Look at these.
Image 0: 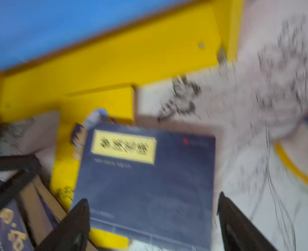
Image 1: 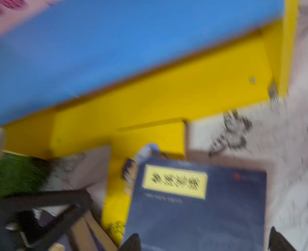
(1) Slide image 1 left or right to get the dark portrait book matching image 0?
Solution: left
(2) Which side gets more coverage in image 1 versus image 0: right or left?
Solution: left
